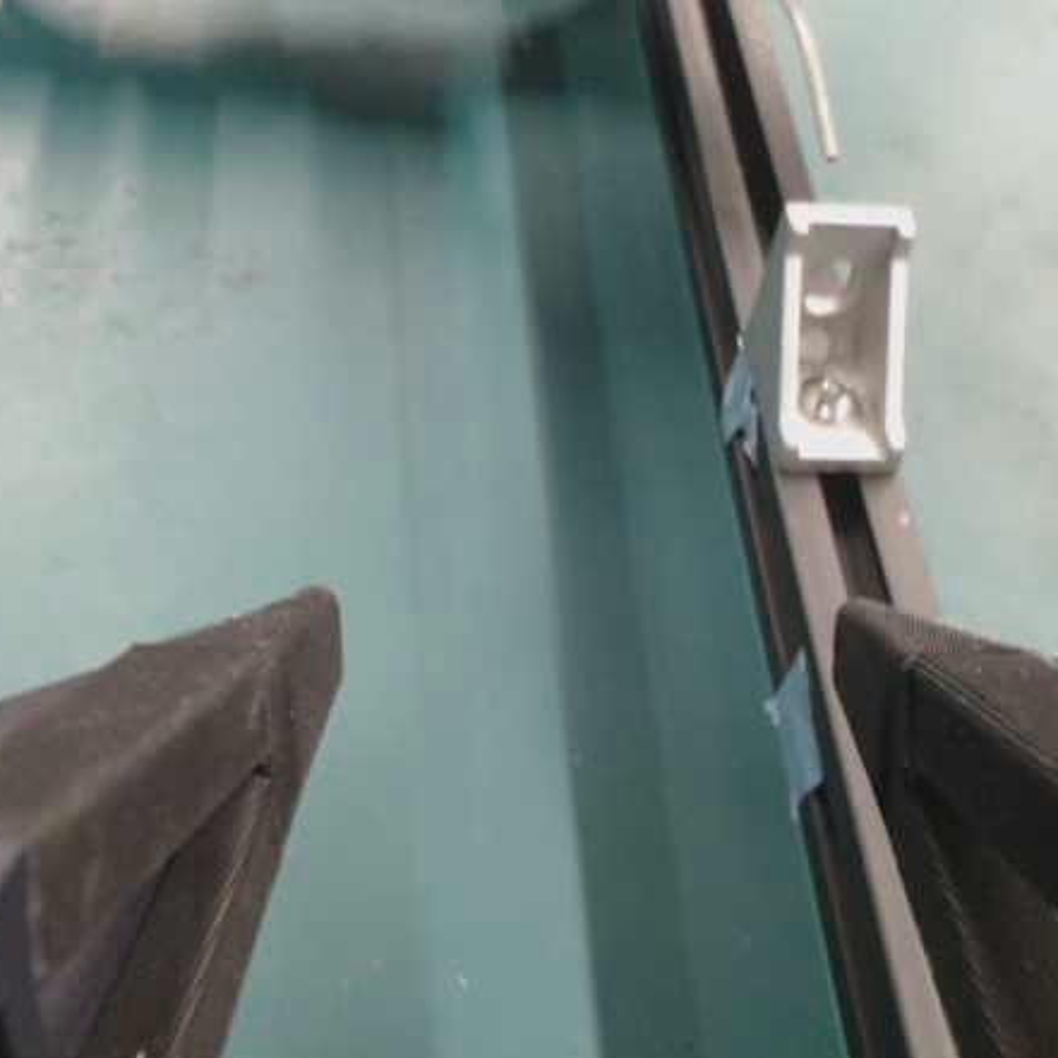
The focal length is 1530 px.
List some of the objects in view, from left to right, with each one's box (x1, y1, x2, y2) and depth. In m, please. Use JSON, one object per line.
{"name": "blue tape", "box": [722, 350, 761, 461], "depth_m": 0.242}
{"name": "silver metal bracket", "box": [746, 202, 916, 473], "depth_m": 0.232}
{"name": "blue tape", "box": [765, 653, 823, 820], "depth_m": 0.210}

